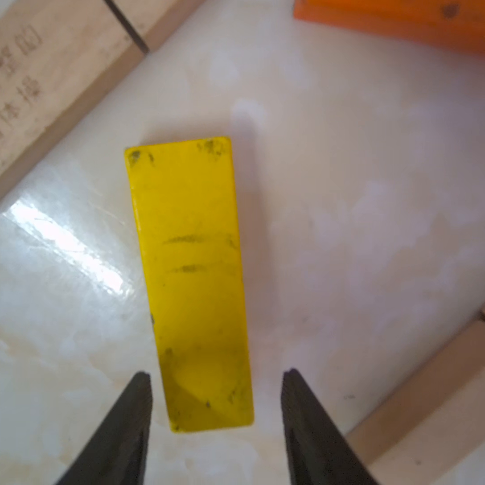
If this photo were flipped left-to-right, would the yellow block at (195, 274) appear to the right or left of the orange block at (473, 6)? right
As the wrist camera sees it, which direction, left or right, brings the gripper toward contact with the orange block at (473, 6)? right
